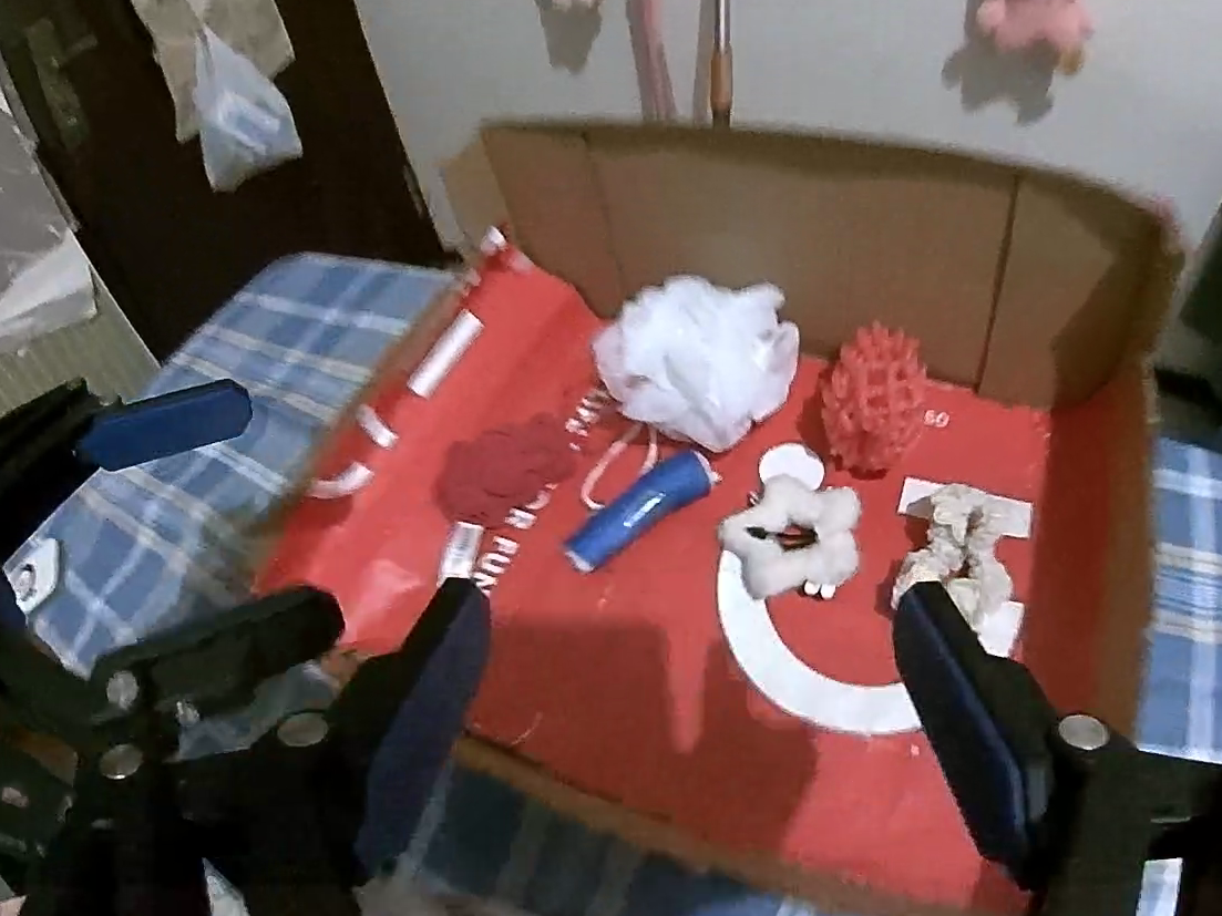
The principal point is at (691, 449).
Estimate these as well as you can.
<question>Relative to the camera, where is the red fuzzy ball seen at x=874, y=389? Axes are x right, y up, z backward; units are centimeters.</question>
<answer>(8.0, 1.0, -28.5)</answer>
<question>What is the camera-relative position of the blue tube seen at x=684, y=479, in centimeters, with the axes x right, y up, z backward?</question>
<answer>(-0.1, -3.1, -31.5)</answer>
